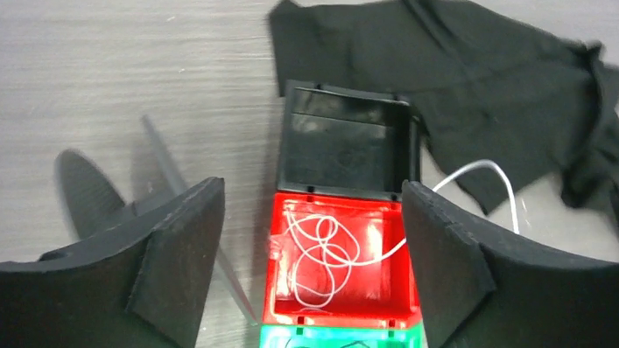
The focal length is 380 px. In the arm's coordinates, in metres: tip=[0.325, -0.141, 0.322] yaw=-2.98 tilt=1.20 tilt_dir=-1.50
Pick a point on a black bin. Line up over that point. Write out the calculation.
Black bin: pixel (350, 128)
Going straight down, the gripper lands at: (255, 236)
Gap right in the image ≈ 0.113 m
Gap up in the image ≈ 0.137 m
Image right, in the arm's axes = (cos(yaw), sin(yaw)) = (cos(-2.98), sin(-2.98)) = (-0.987, -0.161)
Image up, in the arm's axes = (-sin(yaw), cos(yaw)) = (0.161, -0.987)
Move = gap right × image right + gap up × image up = 0.113 × (-0.987, -0.161) + 0.137 × (0.161, -0.987) = (-0.089, -0.153) m
Goal = tip + move = (0.325, -0.141) + (-0.089, -0.153) = (0.236, -0.294) m
Distance to move = √((-0.089)² + (-0.153)²) = 0.177 m
Lined up already (within 0.02 m)? 0.177 ≥ 0.02, so no
